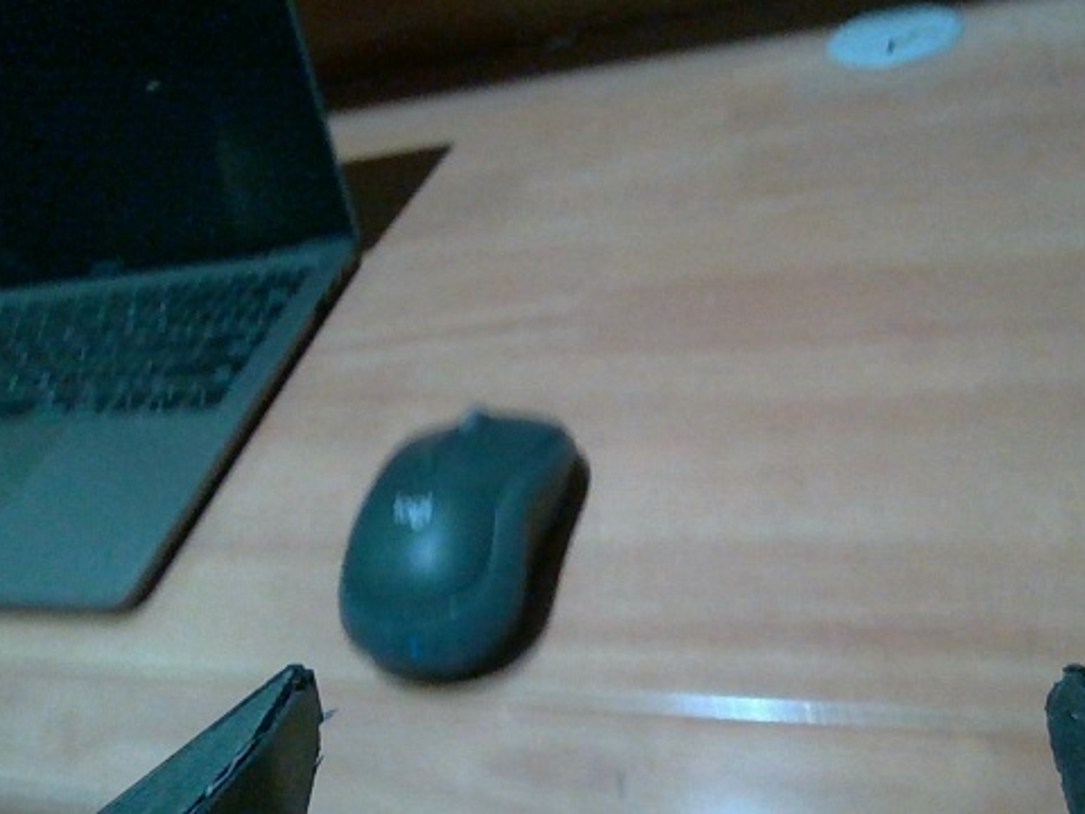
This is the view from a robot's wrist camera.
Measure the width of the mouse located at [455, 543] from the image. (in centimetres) My estimate is 5cm.
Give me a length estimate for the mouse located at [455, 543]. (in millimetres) I'd guess 84mm.
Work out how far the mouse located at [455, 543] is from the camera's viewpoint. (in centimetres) The camera is 24cm from the mouse located at [455, 543].
